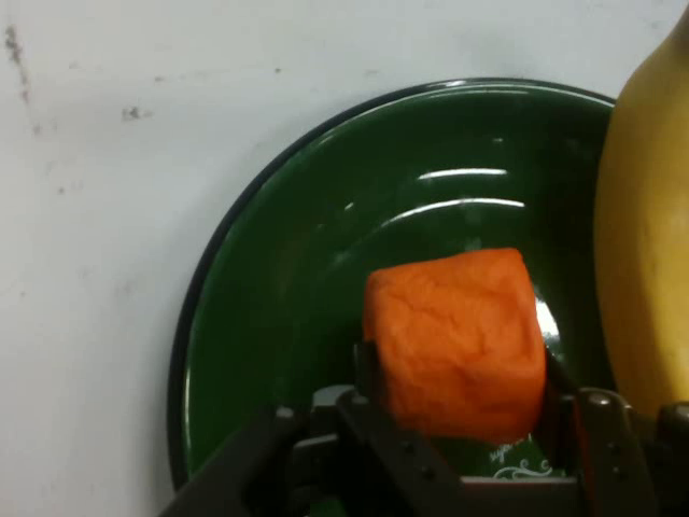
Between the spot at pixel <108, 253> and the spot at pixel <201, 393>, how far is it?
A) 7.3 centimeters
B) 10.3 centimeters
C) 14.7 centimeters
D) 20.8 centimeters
A) 7.3 centimeters
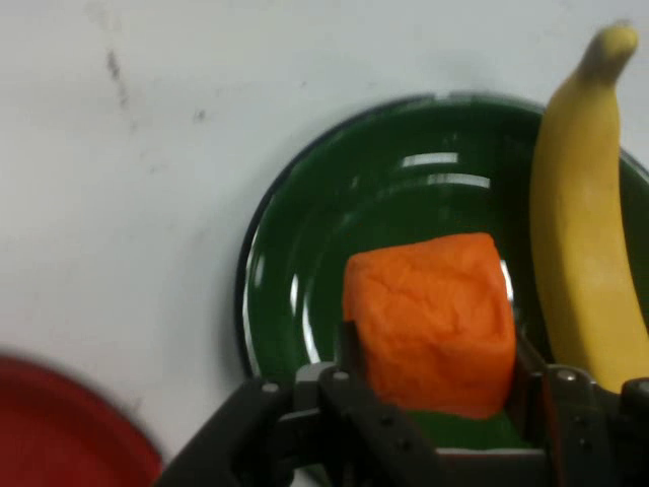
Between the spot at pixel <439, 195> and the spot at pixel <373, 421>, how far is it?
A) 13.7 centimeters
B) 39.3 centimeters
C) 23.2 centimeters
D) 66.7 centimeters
C) 23.2 centimeters
